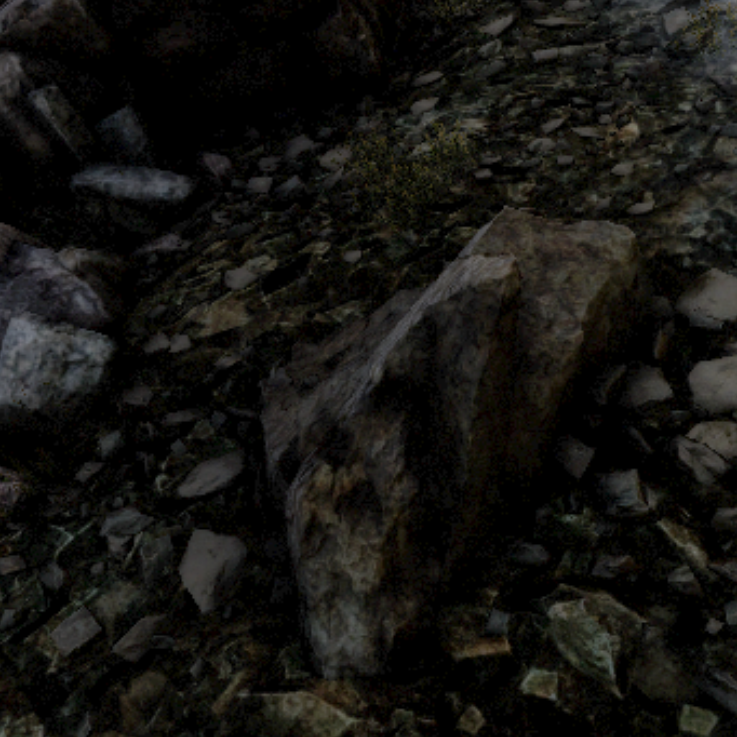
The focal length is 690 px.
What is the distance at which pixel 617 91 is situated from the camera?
10.2ft

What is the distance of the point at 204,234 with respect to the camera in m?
3.20

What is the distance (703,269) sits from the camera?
7.10 ft

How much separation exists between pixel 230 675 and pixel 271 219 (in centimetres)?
205

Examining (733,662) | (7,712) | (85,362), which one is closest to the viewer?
(733,662)

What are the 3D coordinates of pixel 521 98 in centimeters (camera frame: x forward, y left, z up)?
(331, -74, 130)

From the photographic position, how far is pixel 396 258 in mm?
2653

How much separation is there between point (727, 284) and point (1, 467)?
7.55 feet

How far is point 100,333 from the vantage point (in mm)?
2507

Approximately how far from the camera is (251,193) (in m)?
3.31

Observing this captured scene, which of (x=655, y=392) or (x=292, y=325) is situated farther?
(x=292, y=325)

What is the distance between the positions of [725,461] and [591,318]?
0.47 metres

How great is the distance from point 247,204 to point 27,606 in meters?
2.00

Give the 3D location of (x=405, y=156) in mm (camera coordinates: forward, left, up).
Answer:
(3116, -170, 961)

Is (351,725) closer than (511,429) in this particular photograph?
Yes

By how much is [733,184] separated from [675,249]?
1.34 feet

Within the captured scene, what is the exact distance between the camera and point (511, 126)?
3102 mm

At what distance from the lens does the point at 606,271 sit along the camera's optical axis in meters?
1.86

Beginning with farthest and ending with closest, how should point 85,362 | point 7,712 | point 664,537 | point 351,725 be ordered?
point 85,362 → point 7,712 → point 664,537 → point 351,725

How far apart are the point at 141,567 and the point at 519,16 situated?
12.2 feet

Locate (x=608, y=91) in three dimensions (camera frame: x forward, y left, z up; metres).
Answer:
(3.09, -1.09, 1.25)

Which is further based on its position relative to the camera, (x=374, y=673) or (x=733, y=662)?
(x=374, y=673)

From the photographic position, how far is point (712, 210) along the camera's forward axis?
2351 millimetres
